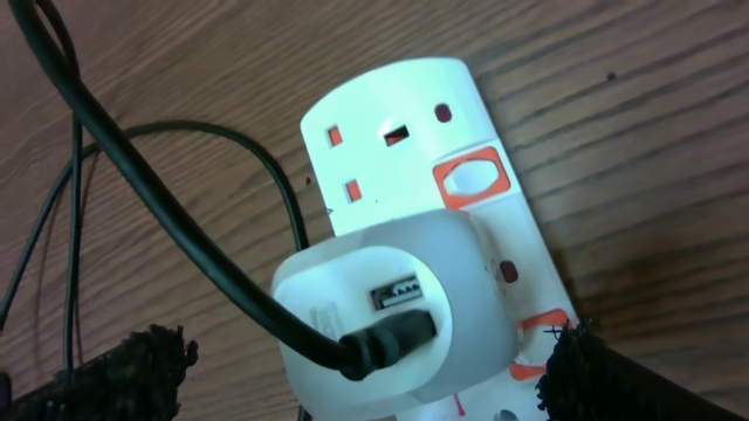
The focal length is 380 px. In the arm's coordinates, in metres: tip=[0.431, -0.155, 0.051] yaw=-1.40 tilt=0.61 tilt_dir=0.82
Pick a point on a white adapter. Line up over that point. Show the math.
White adapter: at (455, 281)
Spot straight below the gripper: (429, 303)
Gap right in the picture ≈ 0.021 m
Gap up in the picture ≈ 0.018 m
Picture right, in the arm's axes = (cos(yaw), sin(yaw)) = (cos(-1.40), sin(-1.40)) = (0.170, -0.985)
Picture up, in the arm's axes = (-sin(yaw), cos(yaw)) = (0.985, 0.170)
Move = gap right * picture right + gap up * picture up = 0.021 * (0.170, -0.985) + 0.018 * (0.985, 0.170) = (0.021, -0.018) m
Goal = tip + move = (0.431, -0.155) + (0.021, -0.018) = (0.452, -0.173) m
Length of the move = sqrt(0.021^2 + (-0.018)^2) = 0.028 m
Lined up to begin with (within 0.02 m)? 0.028 >= 0.02, so no
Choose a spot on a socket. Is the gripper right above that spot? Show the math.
Socket: at (398, 129)
Spot straight below the gripper: (429, 303)
Gap right in the picture ≈ -0.004 m
Gap up in the picture ≈ 0.064 m
Picture right, in the arm's axes = (cos(yaw), sin(yaw)) = (cos(-1.40), sin(-1.40)) = (0.170, -0.985)
Picture up, in the arm's axes = (-sin(yaw), cos(yaw)) = (0.985, 0.170)
Move = gap right * picture right + gap up * picture up = -0.004 * (0.170, -0.985) + 0.064 * (0.985, 0.170) = (0.062, 0.015) m
Goal = tip + move = (0.431, -0.155) + (0.062, 0.015) = (0.493, -0.140) m
Length of the move = sqrt(0.062^2 + 0.015^2) = 0.064 m
Lined up (within 0.02 m)? 0.064 >= 0.02, so no
